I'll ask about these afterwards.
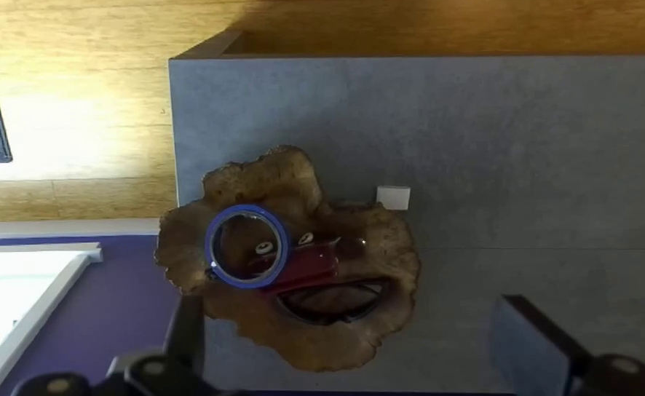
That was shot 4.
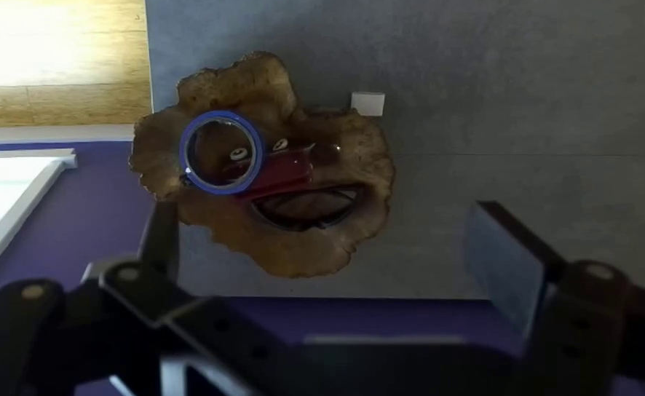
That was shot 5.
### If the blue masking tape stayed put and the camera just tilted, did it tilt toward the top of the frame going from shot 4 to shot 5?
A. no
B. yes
A. no

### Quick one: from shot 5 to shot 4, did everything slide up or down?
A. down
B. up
A. down

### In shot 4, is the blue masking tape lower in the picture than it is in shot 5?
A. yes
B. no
A. yes

